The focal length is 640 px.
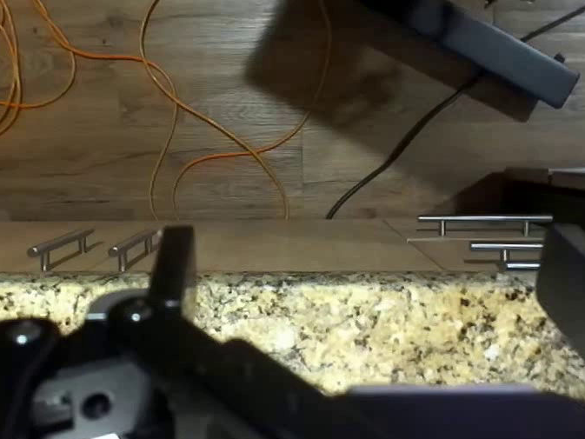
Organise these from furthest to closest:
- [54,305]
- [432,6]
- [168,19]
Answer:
[168,19], [432,6], [54,305]

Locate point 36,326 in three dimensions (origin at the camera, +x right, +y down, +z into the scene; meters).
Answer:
(-0.044, 0.018, 0.108)

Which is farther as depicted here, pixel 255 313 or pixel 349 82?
pixel 349 82

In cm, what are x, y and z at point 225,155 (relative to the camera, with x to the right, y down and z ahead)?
(-14.5, -13.8, 135.4)

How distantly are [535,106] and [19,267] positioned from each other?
1.11 meters

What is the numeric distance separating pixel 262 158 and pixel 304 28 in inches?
11.38

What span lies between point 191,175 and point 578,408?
4.235ft

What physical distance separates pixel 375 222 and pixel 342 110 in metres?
0.31

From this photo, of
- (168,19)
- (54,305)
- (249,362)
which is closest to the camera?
(249,362)

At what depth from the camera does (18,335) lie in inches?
4.08

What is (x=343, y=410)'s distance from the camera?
8.3 cm

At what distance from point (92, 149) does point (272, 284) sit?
959 mm

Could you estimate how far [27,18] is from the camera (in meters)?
1.33

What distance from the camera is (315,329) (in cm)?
51.3

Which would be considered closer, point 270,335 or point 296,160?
point 270,335

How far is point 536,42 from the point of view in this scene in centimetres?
132.8

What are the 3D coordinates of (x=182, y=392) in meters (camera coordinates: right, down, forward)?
(-0.016, 0.025, 0.094)

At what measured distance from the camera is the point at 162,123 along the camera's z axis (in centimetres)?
134.9

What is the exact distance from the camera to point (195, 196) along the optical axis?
1358 millimetres

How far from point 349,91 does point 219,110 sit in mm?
277

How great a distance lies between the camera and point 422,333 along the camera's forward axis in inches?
20.18

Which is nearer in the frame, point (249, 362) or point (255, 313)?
point (249, 362)

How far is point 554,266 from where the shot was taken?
0.16 m
